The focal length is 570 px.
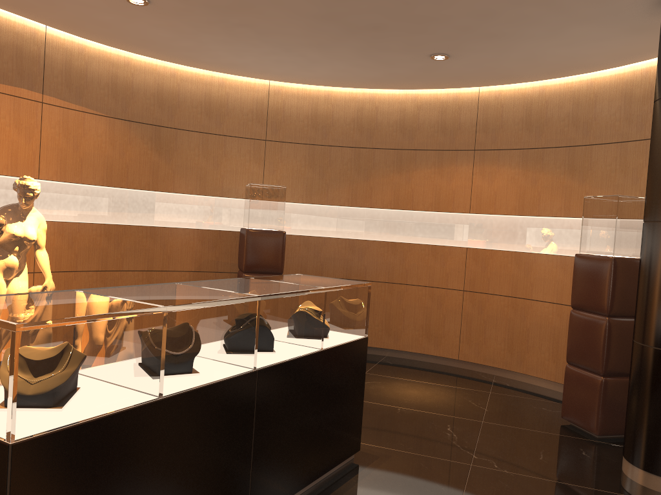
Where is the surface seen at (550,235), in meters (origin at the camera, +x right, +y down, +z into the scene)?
(2.37, -0.13, 6.15)

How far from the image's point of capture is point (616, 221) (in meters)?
4.61

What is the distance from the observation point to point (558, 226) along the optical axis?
20.0ft

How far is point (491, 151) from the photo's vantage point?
261 inches

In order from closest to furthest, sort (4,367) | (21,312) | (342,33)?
(4,367) → (21,312) → (342,33)

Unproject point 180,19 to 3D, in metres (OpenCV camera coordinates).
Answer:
(-1.32, -2.00, 5.02)

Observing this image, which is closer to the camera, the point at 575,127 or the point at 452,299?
the point at 575,127

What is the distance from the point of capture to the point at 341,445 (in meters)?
3.71

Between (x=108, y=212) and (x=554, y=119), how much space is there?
4.93m

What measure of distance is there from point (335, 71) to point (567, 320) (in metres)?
3.67

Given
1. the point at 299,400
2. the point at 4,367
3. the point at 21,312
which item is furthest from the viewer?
the point at 299,400

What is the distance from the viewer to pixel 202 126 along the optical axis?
6808 millimetres

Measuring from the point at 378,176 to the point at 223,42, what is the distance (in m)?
2.54

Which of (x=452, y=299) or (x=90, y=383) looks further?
(x=452, y=299)

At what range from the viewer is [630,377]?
4034 mm

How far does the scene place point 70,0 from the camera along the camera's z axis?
4.76 metres

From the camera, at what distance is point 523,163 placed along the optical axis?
6.39 meters

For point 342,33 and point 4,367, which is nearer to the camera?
point 4,367

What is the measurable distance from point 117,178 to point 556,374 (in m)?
5.17

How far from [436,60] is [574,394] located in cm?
339

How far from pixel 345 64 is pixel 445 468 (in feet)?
13.5

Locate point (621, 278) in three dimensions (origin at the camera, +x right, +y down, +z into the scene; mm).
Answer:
(2338, 252, 4602)

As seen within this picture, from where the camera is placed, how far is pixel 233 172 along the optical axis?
6998mm
